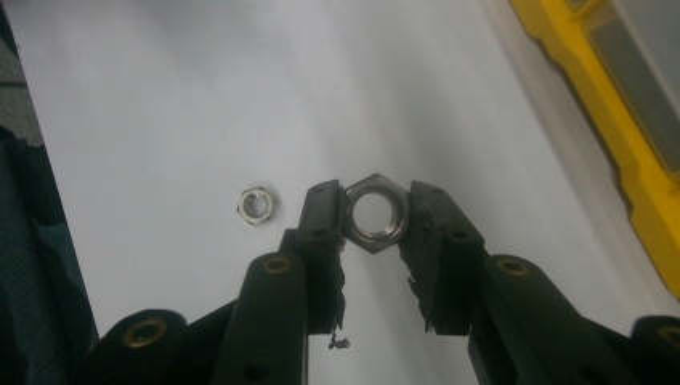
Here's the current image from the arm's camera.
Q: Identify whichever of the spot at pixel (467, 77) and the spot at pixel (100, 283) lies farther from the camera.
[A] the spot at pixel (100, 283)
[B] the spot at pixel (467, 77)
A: [B] the spot at pixel (467, 77)
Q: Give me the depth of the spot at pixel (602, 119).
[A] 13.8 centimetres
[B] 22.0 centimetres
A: [B] 22.0 centimetres
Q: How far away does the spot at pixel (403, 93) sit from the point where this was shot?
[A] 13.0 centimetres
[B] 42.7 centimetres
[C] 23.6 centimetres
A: [C] 23.6 centimetres
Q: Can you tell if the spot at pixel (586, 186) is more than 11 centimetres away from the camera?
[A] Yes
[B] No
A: [A] Yes
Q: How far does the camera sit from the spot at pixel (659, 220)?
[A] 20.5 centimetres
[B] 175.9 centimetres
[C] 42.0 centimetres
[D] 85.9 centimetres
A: [A] 20.5 centimetres
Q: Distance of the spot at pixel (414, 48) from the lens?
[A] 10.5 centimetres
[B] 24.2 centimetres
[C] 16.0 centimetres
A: [B] 24.2 centimetres
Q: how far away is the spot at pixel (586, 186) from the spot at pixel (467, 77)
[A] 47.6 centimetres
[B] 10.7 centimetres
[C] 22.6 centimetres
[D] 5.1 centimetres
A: [B] 10.7 centimetres
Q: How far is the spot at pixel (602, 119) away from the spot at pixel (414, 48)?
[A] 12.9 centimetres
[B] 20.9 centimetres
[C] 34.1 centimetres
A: [A] 12.9 centimetres
